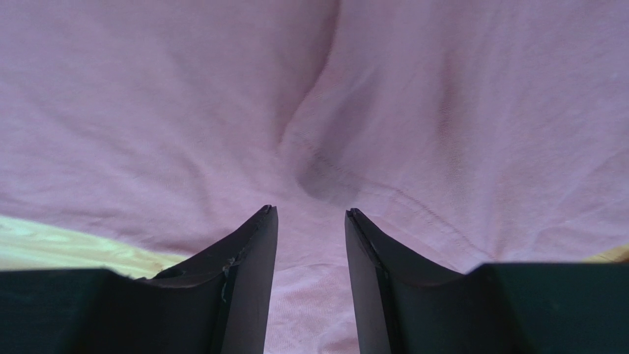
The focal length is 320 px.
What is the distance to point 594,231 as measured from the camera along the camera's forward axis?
21.7 centimetres

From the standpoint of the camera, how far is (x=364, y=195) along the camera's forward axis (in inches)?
7.20

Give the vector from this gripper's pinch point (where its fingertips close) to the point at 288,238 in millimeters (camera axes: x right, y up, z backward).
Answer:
(-13, -23, -51)

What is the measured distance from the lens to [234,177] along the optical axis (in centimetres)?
16.9

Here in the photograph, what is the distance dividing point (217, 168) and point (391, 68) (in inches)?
3.85

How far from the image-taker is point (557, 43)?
0.136m

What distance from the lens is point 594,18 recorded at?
0.131 metres

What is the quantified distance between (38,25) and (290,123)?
0.104 m

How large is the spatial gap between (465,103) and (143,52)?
14.5 centimetres

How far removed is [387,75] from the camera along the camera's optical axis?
0.140m

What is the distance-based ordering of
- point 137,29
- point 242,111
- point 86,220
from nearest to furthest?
point 137,29 → point 242,111 → point 86,220

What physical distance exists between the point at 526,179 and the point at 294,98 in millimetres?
144

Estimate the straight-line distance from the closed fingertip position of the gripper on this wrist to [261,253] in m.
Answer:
0.046

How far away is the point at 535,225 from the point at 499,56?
130 millimetres

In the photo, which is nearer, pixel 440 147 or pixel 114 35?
pixel 114 35

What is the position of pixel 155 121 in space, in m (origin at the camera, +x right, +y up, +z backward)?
(-0.072, 0.025, -0.146)

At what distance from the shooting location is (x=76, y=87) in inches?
5.28

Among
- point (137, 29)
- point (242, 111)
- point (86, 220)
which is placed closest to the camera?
point (137, 29)

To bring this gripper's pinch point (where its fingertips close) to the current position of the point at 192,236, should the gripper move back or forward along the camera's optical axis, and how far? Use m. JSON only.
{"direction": "forward", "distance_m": 0.044}

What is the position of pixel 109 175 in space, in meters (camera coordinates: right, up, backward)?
(-0.104, 0.000, -0.163)

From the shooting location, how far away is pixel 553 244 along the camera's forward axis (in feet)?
0.733

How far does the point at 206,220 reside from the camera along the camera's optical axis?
18.6 centimetres

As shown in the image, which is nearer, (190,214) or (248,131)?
(248,131)

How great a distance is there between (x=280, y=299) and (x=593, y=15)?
24.1 cm

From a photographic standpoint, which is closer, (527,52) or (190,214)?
(527,52)

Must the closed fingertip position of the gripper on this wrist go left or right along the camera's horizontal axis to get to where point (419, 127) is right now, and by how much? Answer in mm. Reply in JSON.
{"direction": "right", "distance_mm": 55}

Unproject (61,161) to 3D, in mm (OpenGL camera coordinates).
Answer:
(-124, 7, -156)
